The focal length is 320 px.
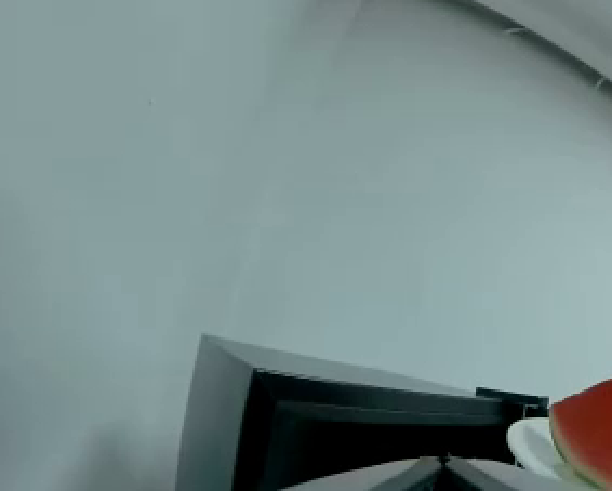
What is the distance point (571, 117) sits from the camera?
3.853 feet

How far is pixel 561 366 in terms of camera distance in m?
0.90

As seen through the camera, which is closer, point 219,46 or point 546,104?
point 219,46

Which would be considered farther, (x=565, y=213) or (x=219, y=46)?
(x=565, y=213)

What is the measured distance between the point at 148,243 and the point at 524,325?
1161 mm

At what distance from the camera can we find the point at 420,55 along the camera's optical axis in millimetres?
1259

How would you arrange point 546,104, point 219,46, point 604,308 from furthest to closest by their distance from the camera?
1. point 546,104
2. point 604,308
3. point 219,46

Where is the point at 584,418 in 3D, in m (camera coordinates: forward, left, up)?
(0.119, -0.148, -0.097)

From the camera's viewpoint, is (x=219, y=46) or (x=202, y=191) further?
(x=202, y=191)

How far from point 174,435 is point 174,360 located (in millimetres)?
208

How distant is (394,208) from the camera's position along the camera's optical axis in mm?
1084

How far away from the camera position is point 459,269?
3.354ft

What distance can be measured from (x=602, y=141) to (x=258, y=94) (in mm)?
1546

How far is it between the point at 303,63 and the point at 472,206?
0.83 m

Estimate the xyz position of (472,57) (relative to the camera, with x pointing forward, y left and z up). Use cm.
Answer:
(126.1, -66.9, 88.2)

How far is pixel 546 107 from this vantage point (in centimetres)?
118.9

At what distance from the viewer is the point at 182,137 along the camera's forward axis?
0.77 metres

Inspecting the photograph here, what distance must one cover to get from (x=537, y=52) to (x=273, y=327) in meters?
1.76

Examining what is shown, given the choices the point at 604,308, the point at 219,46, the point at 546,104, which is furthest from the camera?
the point at 546,104

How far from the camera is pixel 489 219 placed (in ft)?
3.48

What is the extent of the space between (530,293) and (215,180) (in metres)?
1.14

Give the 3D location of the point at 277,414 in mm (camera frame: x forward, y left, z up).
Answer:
(222, 26, -117)

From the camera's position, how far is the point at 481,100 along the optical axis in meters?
1.20
